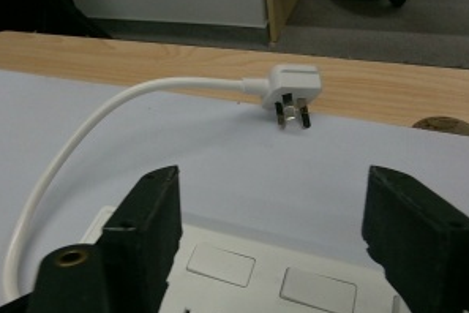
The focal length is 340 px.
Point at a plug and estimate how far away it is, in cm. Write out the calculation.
Location: (288, 90)
Opposite edges: (283, 65), (283, 127)
Apparent size = 127 - 65 = 62 px
Actual size: about 4.1 cm
Distance from the camera = focal length * actual size / apparent size = 340 * 4.1 / 62 = 22.5 cm
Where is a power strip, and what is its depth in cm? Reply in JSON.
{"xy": [262, 299], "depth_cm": 14.3}
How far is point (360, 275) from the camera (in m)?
0.143
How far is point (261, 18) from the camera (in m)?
1.367
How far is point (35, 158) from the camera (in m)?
0.256
